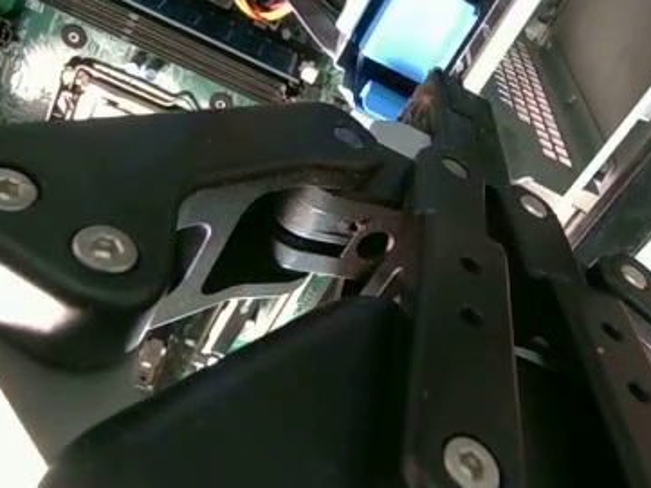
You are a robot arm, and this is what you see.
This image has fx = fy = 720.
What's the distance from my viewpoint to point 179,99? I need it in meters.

Looks like 0.355 metres.

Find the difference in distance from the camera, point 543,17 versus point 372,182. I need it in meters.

by 0.213 metres

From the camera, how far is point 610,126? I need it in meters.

Depth: 0.235 metres.

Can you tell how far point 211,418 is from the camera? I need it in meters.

Looks like 0.068 metres.

